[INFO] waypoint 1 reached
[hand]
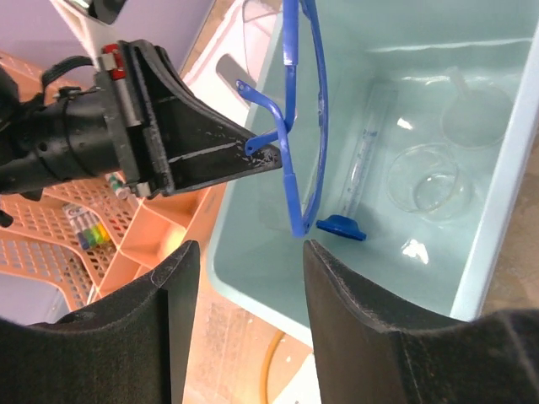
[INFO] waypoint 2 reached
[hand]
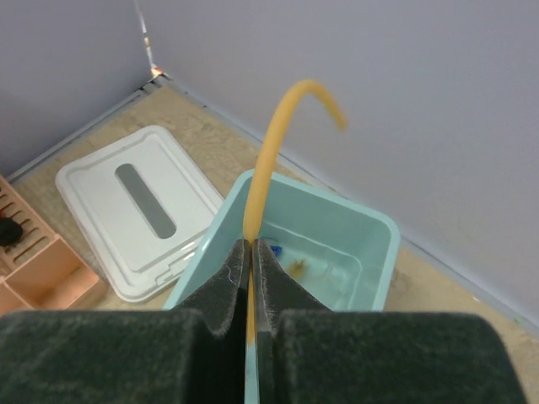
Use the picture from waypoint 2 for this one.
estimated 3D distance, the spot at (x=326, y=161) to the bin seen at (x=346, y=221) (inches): 6.9
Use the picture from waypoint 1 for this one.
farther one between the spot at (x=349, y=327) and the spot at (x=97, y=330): spot at (x=349, y=327)
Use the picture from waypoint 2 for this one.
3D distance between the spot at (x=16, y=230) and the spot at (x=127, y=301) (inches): 8.2
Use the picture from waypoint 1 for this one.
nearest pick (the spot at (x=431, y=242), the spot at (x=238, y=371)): spot at (x=431, y=242)
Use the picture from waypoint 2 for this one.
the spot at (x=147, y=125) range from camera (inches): 27.5
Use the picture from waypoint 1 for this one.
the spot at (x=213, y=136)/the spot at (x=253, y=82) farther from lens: spot at (x=253, y=82)
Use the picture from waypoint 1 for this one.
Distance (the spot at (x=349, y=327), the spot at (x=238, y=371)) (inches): 17.3
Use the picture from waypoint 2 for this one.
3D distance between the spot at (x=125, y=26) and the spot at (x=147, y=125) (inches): 7.6
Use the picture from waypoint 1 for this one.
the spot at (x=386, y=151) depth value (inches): 15.6
